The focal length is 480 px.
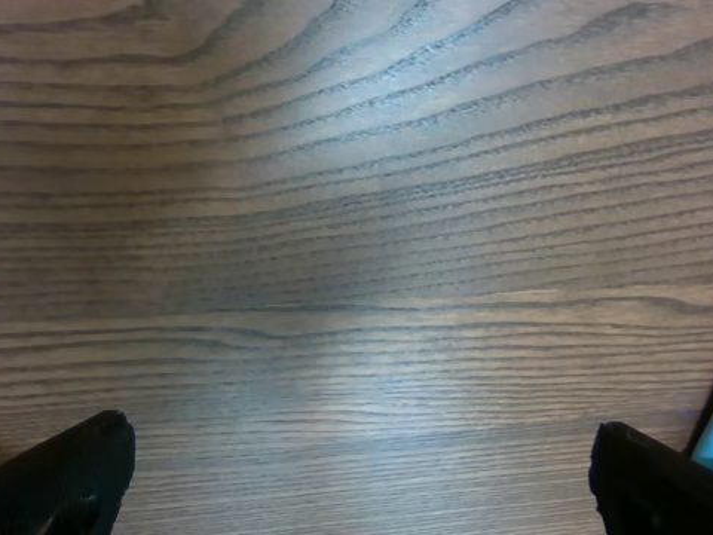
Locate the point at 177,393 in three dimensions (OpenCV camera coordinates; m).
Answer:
(-0.078, 0.055, 0.211)

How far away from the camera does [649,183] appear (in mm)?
208

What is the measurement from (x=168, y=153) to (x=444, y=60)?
10.9 cm

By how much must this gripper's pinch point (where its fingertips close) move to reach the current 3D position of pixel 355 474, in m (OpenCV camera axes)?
(-0.001, 0.069, 0.143)

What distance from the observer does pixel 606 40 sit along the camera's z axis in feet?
0.61

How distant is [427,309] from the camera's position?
8.40 inches

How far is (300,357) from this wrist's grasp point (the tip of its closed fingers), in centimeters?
12.1

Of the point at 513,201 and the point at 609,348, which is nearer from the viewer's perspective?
the point at 513,201

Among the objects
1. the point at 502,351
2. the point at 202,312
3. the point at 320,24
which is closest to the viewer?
the point at 320,24

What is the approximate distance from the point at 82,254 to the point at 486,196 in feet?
0.53

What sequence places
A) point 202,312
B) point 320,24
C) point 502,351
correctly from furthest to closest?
point 502,351 > point 202,312 > point 320,24

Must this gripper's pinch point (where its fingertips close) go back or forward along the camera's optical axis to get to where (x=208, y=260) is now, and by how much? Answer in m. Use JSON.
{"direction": "forward", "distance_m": 0.099}

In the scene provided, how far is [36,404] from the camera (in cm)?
20.4

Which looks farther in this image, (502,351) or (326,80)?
(502,351)

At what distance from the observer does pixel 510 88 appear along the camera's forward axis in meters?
0.19

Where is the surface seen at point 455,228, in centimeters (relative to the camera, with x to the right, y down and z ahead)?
(4.2, -1.7, 20.3)

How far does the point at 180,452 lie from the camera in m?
0.22

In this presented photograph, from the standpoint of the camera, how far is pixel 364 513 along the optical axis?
0.25 metres

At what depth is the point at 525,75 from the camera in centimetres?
18.6

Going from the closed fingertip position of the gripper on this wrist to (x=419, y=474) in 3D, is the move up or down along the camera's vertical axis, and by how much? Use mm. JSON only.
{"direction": "down", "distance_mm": 71}

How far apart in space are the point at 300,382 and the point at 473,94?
14.1 cm

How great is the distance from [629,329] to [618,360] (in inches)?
0.68

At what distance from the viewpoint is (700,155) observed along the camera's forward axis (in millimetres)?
207

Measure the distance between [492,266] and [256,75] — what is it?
124 mm

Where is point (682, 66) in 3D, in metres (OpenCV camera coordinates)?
(0.133, -0.082, 0.193)

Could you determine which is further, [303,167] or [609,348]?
[609,348]
